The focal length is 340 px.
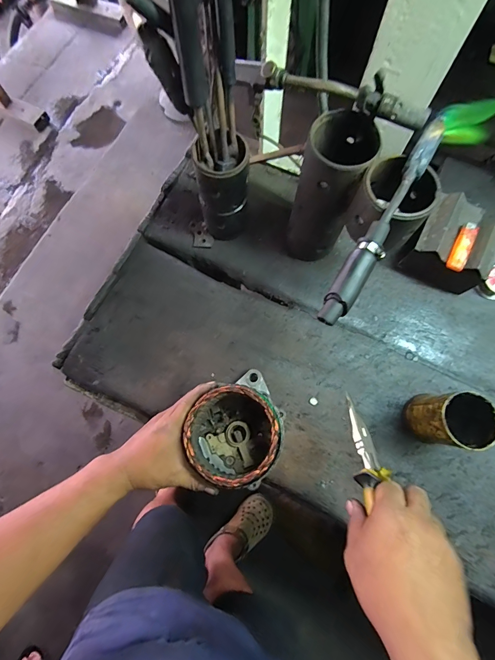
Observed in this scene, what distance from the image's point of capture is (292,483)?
521mm

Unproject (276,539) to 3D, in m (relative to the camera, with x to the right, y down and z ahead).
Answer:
(0.105, 0.764, 1.228)

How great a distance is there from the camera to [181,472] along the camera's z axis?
452mm

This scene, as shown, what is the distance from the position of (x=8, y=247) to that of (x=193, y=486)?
2.005 m

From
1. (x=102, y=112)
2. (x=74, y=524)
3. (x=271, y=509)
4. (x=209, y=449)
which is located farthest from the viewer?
(x=102, y=112)

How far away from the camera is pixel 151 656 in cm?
35.2

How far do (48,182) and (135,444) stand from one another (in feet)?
6.997

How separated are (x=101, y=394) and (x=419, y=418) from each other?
0.516m

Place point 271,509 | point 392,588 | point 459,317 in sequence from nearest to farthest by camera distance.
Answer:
1. point 392,588
2. point 459,317
3. point 271,509

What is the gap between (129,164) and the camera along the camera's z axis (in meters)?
1.766

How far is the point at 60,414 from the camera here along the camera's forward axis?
137.3 centimetres

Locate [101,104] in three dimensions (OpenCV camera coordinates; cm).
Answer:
(-93.6, -144.9, 216.3)

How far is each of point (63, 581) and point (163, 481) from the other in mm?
1198

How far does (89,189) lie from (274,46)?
153.6 cm

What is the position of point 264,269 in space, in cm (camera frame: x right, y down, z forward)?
(3.2, -11.1, 61.8)

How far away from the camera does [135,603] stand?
499mm

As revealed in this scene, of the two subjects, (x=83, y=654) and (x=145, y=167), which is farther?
(x=145, y=167)

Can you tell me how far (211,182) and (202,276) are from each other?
178 millimetres

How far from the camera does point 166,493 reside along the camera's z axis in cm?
114.5

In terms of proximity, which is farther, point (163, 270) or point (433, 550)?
point (163, 270)

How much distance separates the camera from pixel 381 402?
551 mm

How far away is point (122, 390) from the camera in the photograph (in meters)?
0.569

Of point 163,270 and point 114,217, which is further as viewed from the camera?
point 114,217
